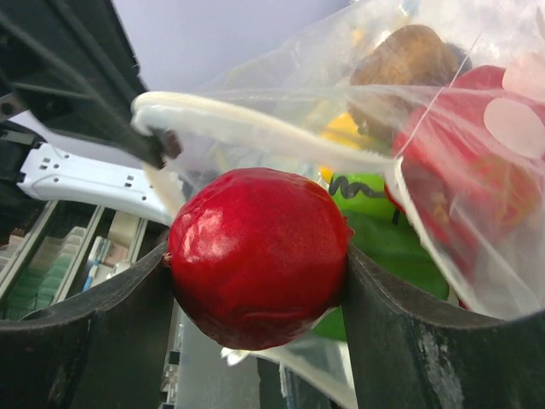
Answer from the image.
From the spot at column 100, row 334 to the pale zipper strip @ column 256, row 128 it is 0.073 m.
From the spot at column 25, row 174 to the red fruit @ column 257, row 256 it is 0.431 m.
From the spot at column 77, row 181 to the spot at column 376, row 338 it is 0.434 m.
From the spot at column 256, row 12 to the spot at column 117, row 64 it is 0.532 m.
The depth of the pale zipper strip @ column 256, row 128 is 0.110 m.
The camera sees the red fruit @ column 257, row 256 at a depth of 0.106 m.
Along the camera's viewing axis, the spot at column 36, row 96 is 0.152 m out.
